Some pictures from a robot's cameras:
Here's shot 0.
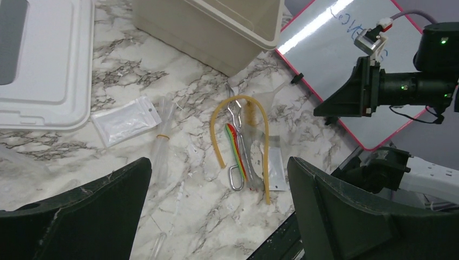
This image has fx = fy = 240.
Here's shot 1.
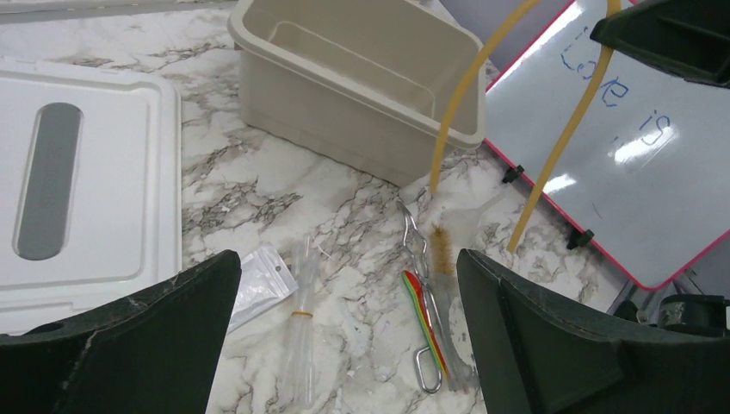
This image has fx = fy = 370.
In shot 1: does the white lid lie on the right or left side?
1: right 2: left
2
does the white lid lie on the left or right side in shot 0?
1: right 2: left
2
